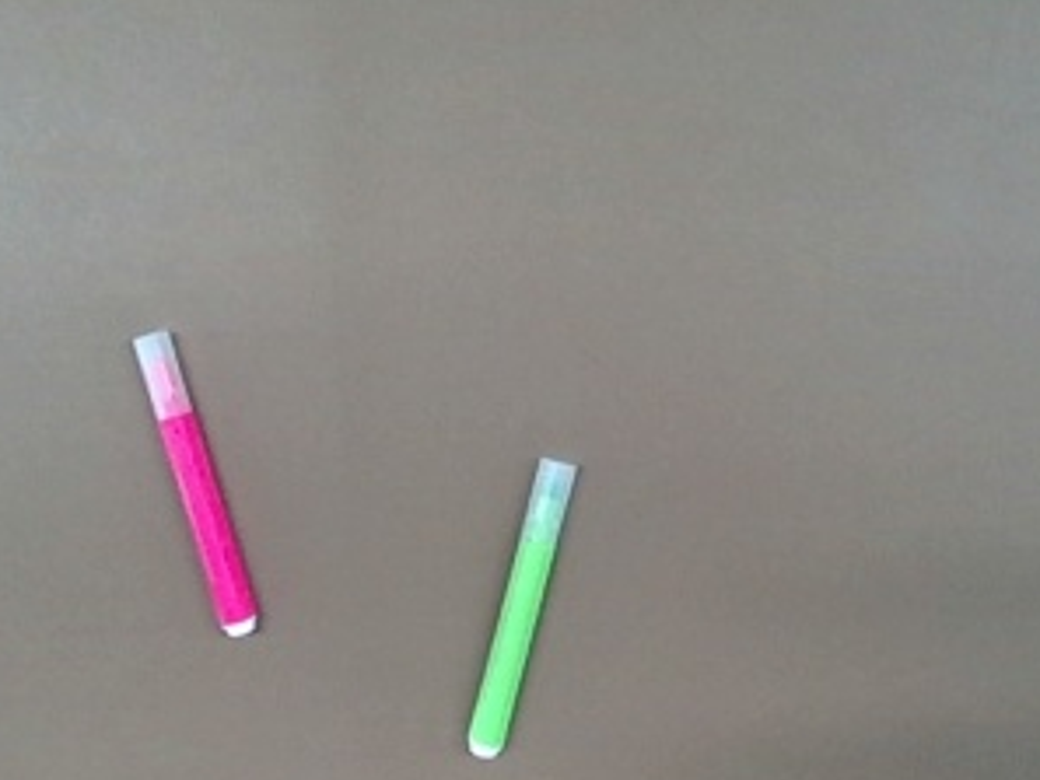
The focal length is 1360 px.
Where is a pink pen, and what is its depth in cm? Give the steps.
Position in the image: (155, 351)
Edge pixels: (150, 333), (244, 633)
Span in pixels = sqrt((244 - 150)**2 + (633 - 333)**2) = 314 px
Actual span ~ 13.2 cm
Distance from the camera = focal length * actual span / span in pixels = 1360 * 13.2 / 314 = 57.2 cm
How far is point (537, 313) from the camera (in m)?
0.559
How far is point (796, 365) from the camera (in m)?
0.558
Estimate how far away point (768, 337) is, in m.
0.557
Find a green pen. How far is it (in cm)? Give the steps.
Position in the image: (551, 480)
Edge pixels: (482, 758), (558, 463)
Span in pixels = sqrt((558 - 482)**2 + (758 - 463)**2) = 305 px
Actual span ~ 13.2 cm
Distance from the camera = focal length * actual span / span in pixels = 1360 * 13.2 / 305 = 58.9 cm
